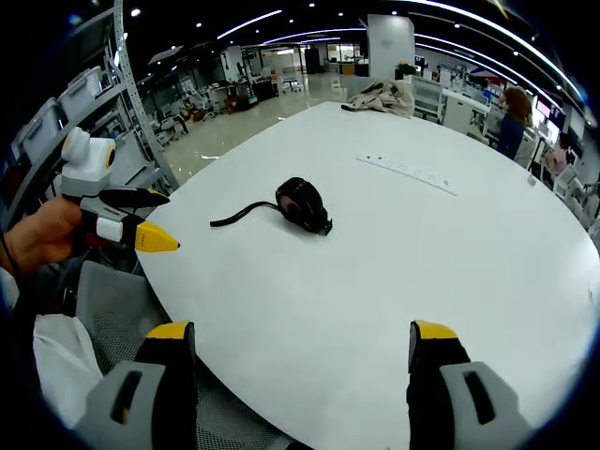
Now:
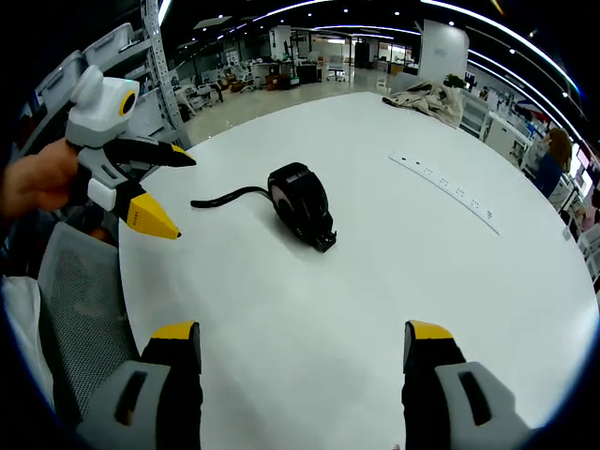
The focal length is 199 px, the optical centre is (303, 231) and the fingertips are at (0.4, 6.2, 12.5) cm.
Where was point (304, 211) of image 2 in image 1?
[308, 209]
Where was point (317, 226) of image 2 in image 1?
[317, 218]
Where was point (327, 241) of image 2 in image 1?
[326, 227]
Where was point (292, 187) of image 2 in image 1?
[297, 194]
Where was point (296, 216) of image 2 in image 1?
[303, 214]
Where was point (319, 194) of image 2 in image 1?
[315, 196]
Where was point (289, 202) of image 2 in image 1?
[296, 204]
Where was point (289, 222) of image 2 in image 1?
[296, 220]
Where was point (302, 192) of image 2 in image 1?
[304, 196]
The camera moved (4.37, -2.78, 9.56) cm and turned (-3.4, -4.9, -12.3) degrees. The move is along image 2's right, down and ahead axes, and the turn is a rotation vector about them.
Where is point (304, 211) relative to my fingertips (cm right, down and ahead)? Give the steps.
In image 1: (308, 209)
Lens distortion: small
With the camera's turn undone = (308, 209) rotated by (3.4, 4.9, 12.3) degrees = (331, 200)
Parallax in x = 331 − 304 = 27 px
Pixels from centre = 331 − 303 = 28 px
Depth = (focal length × move right − pixels from centre × move ahead) / parallax = (199 × 4.37 − 28 × 9.56) / 27 = (869.63 − 267.68) / 27 = 601.95 / 27 = 22.3 cm
Right of the camera = (x − centre x) × depth / focal length = (304 − 303) × 22.3 / 199 = 0.1 cm
Down from the camera = (y − centre y) × depth / focal length = (211 − 231) × 22.3 / 199 = -2.2 cm
From the fingertips = (right, down, depth) − fingertips = (0.1, -2.2, 22.3) − (0.4, 6.2, 12.5) = (-0.3, -8.4, 9.8) cm
If I closed now, would that point be between the fingertips? no
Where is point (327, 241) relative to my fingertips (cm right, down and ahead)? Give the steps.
In image 1: (326, 227)
Lens distortion: small
With the camera's turn undone = (326, 227) rotated by (3.4, 4.9, 12.3) degrees = (345, 222)
Parallax in y = 222 − 241 = -19 px
Pixels from centre = 222 − 231 = -9 px
Depth = (focal length × move down − pixels from centre × move ahead) / parallax = (199 × (-2.78) − (-9) × 9.56) / (-19) = (-553.22 − (-86.04)) / (-19) = -467.18 / (-19) = 24.6 cm
Right of the camera = (x − centre x) × depth / focal length = (327 − 303) × 24.6 / 199 = 3.0 cm
Down from the camera = (y − centre y) × depth / focal length = (241 − 231) × 24.6 / 199 = 1.2 cm
From the fingertips = (right, down, depth) − fingertips = (3.0, 1.2, 24.6) − (0.4, 6.2, 12.5) = (2.6, -5.0, 12.1) cm
If I closed now, would that point be between the fingertips? no
